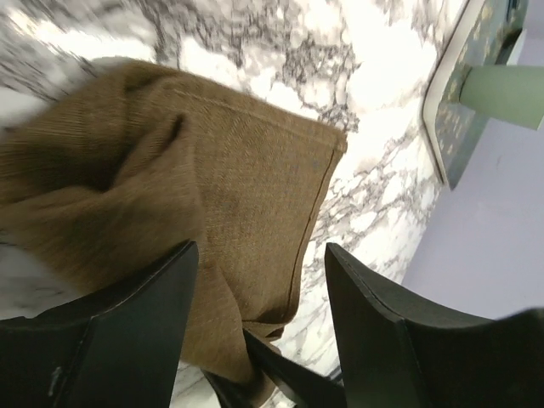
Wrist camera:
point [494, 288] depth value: 27.7 inches
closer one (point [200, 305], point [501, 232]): point [200, 305]
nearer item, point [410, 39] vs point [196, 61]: point [196, 61]
